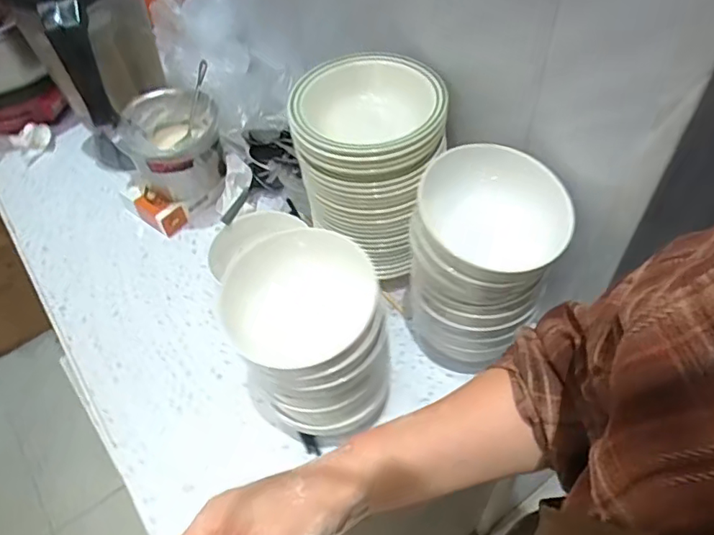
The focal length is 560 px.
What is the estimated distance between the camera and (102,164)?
844mm

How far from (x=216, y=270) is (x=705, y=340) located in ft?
1.752

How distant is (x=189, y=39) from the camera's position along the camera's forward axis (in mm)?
850

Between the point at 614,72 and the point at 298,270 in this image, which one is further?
the point at 298,270

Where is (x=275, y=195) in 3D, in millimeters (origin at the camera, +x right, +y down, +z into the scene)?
(-113, -100, 777)

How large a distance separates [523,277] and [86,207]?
637 mm

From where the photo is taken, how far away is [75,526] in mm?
1347

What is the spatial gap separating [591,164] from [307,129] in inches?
9.72

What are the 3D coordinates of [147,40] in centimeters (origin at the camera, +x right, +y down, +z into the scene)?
(-27.9, -30.3, 74.9)

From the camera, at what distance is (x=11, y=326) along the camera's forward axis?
1.539 metres

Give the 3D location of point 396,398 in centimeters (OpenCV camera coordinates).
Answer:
(4.2, 13.9, 59.5)

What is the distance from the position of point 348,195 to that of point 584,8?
0.262m

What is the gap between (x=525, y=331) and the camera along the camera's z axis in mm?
373

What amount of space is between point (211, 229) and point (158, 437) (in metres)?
0.285

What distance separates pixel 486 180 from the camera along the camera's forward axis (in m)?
0.507

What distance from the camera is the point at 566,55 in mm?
448

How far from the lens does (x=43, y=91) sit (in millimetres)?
870

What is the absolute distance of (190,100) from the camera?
750 mm

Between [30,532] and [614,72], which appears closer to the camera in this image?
[614,72]

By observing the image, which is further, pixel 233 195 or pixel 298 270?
pixel 233 195

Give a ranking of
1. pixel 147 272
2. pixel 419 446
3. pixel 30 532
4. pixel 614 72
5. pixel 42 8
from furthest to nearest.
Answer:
pixel 30 532 → pixel 147 272 → pixel 42 8 → pixel 614 72 → pixel 419 446

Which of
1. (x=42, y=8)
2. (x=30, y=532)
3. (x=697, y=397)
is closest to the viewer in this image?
(x=697, y=397)

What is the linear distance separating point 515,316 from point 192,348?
1.196ft
